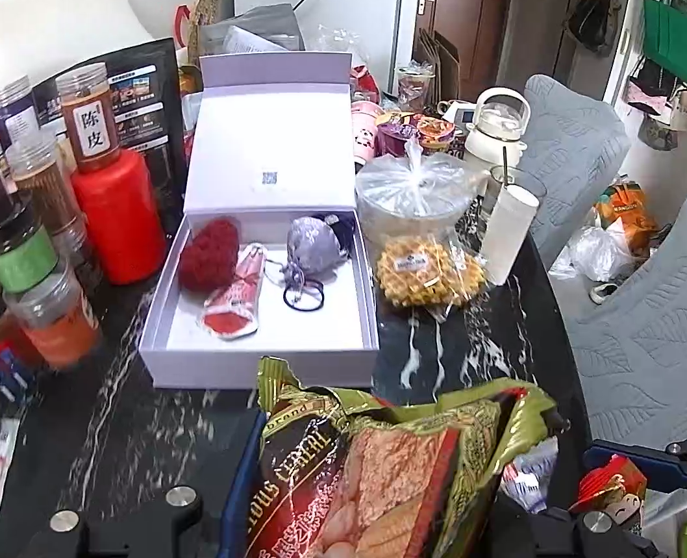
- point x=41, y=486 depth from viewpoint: 25.8 cm
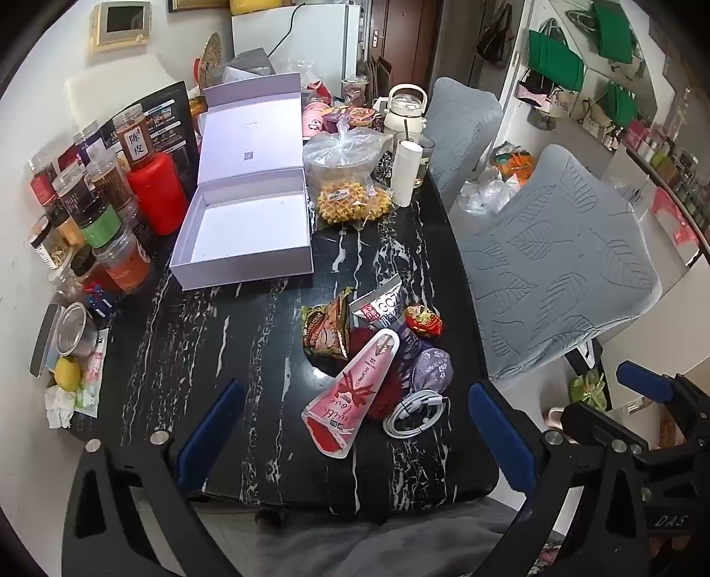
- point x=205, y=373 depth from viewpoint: 31.6 cm
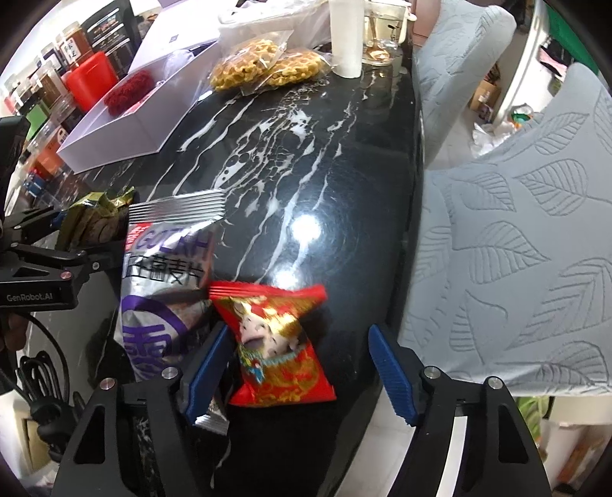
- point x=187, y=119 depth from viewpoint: 21.6 cm
